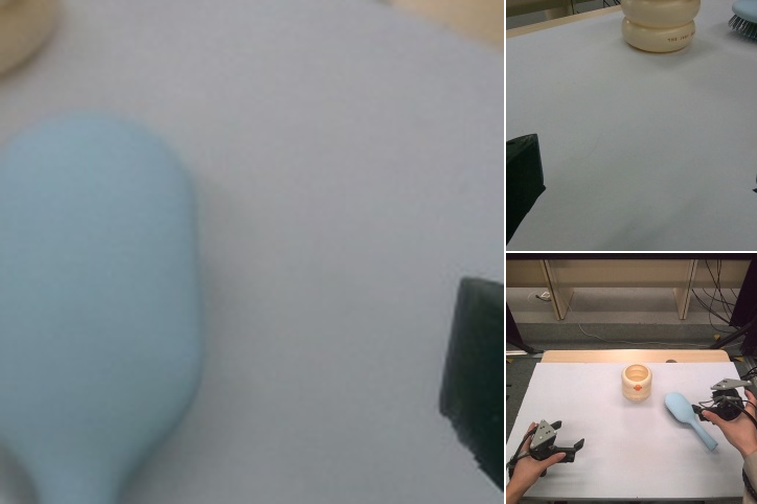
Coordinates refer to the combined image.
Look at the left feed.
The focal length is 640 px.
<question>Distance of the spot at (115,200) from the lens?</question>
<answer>From the lens, the spot at (115,200) is about 19.3 centimetres away.</answer>
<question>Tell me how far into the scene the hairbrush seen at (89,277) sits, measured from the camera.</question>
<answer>In this image, the depth of the hairbrush seen at (89,277) is roughly 17.8 centimetres.</answer>
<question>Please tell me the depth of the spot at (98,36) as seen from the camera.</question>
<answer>The image puts the spot at (98,36) at a depth of 29.4 centimetres.</answer>
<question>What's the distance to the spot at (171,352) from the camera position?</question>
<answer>The scene depth at the spot at (171,352) is 17.7 centimetres.</answer>
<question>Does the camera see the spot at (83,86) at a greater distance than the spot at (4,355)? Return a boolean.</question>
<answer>true</answer>
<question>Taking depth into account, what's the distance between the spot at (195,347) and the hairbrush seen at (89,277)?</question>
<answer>The spot at (195,347) and the hairbrush seen at (89,277) sit about 3.7 centimetres from each other.</answer>
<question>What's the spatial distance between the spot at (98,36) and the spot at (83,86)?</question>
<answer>From the spot at (98,36) to the spot at (83,86) it is 3.3 centimetres.</answer>
